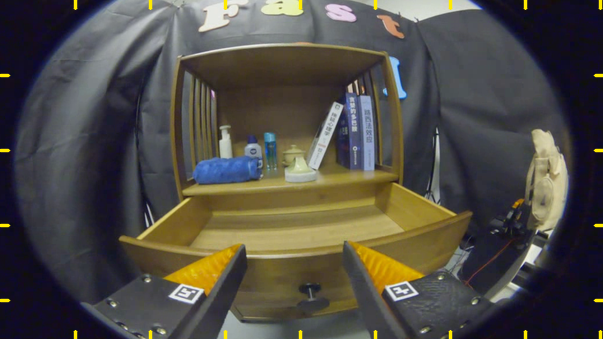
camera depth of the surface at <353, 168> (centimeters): 57.4
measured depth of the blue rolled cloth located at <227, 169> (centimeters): 44.0
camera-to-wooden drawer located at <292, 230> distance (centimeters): 43.6
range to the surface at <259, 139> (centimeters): 72.3
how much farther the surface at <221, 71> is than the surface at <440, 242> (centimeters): 25.4
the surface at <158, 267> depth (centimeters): 16.7
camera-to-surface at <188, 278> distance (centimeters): 7.7
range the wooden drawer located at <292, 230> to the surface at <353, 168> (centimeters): 28.9
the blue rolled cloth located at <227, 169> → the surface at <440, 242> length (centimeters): 47.4
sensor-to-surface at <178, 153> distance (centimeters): 36.7
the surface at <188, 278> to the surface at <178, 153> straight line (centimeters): 37.9
